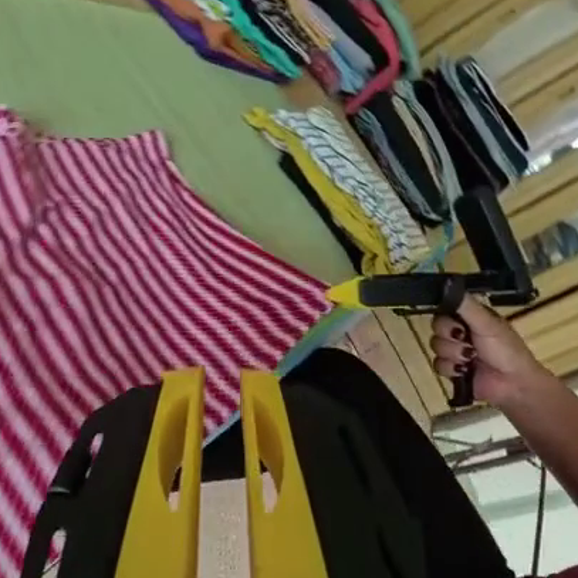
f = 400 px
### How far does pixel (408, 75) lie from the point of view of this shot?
about 136cm

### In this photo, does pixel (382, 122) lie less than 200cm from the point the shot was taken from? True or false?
true

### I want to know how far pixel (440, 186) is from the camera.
about 130cm

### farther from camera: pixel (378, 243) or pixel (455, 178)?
pixel (455, 178)

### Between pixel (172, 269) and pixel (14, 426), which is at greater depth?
pixel (172, 269)

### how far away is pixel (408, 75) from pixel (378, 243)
about 95cm

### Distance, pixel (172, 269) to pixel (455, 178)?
about 115cm

